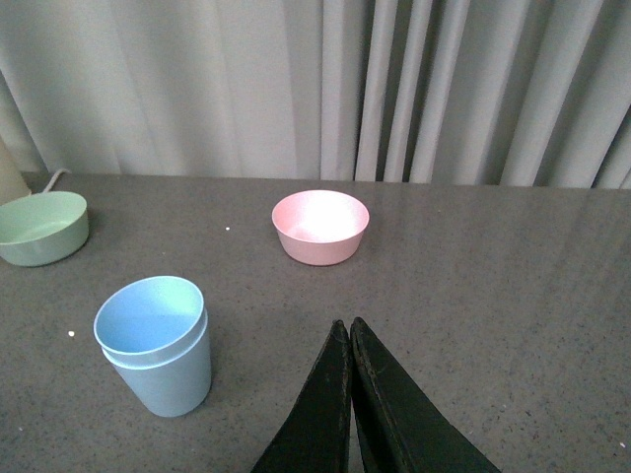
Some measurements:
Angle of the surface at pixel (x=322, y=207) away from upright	33 deg
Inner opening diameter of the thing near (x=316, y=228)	114 millimetres
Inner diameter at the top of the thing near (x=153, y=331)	72 millimetres
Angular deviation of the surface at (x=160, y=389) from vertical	8 deg
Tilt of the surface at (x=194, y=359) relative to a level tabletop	84 deg
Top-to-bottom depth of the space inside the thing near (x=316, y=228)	46 millimetres
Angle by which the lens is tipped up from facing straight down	56 deg
